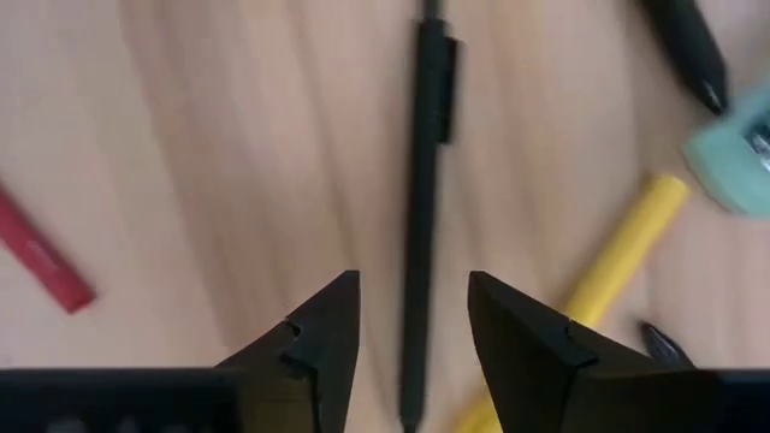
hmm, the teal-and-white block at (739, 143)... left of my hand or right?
right
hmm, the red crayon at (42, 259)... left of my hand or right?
left
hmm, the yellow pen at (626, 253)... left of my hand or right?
right
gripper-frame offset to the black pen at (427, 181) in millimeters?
right: 4; up: 25; forward: 20
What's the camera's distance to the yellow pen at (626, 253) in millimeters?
122
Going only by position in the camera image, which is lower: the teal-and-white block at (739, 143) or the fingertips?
the fingertips
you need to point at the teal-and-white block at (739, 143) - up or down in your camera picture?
up
